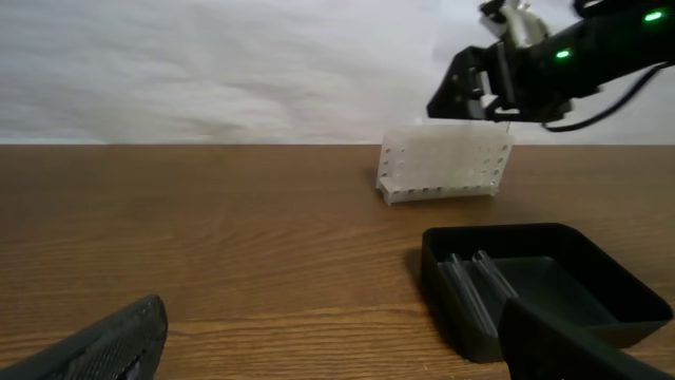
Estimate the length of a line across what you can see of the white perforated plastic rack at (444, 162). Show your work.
Actual span ≈ 18.5 cm
Opposite edges: (379, 167), (508, 155)
Apparent span = sqrt((508 - 379)^2 + (167 - 155)^2) = 130 px
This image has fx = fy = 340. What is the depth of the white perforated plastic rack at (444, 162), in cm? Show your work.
Distance = focal length * actual span / apparent span = 340 * 18.5 / 130 = 48.4 cm
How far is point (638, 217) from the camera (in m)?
0.492
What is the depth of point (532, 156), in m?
0.661
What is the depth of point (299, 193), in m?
0.487
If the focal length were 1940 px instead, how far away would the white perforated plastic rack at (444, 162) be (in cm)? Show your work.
Distance = focal length * actual span / apparent span = 1940 * 18.5 / 130 = 276.1 cm
